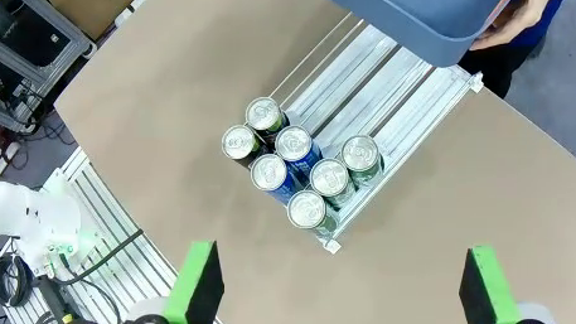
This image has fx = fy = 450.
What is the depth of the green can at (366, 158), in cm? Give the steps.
Actual span ≈ 4.5 cm
Opposite edges: (347, 168), (378, 153)
Span in pixels = sqrt((378 - 347)^2 + (168 - 153)^2) = 34 px
Depth = focal length * actual span / span in pixels = 450 * 4.5 / 34 = 59.6 cm
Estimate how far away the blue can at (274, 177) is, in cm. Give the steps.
Actual span ≈ 4.5 cm
Opposite edges: (263, 189), (287, 166)
Span in pixels = sqrt((287 - 263)^2 + (189 - 166)^2) = 33 px
Depth = focal length * actual span / span in pixels = 450 * 4.5 / 33 = 61.4 cm
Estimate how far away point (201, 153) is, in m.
0.799
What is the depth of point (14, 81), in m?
1.762
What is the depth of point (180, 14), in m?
0.905
